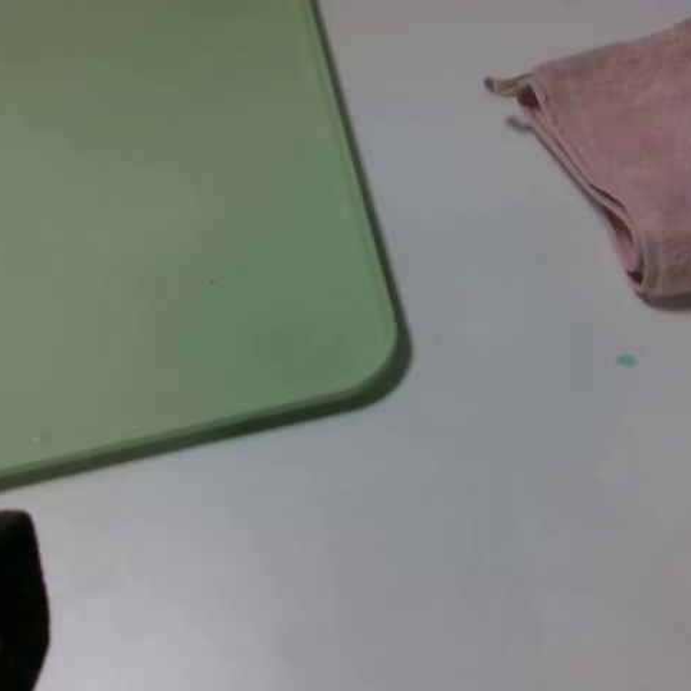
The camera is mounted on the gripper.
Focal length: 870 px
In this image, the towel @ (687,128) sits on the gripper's right.
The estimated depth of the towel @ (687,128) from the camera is 0.447 metres.
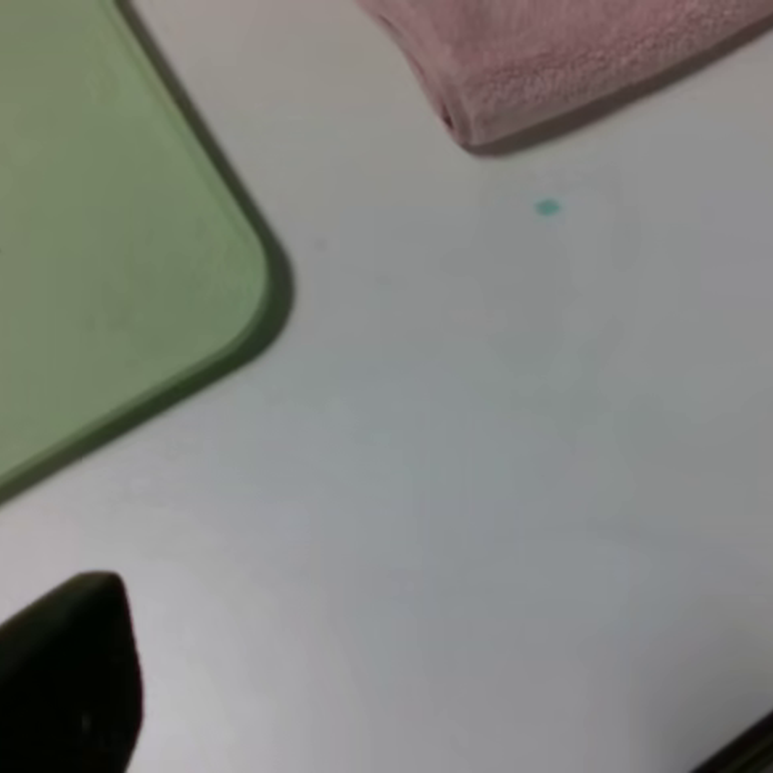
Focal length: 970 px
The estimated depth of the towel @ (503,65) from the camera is 0.353 metres.
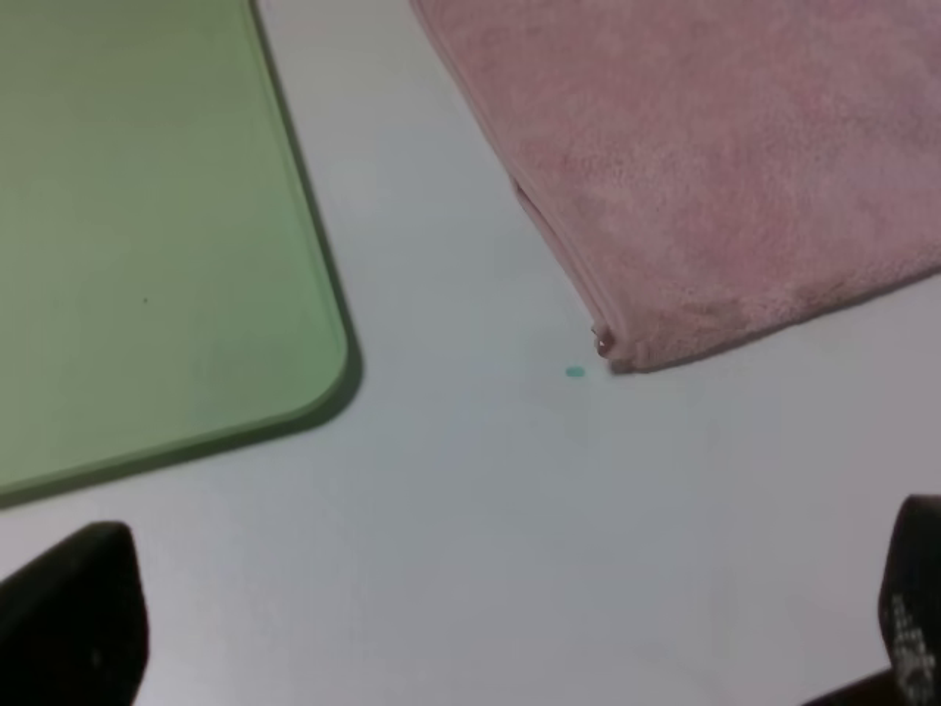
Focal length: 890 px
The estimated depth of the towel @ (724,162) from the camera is 0.476 metres.
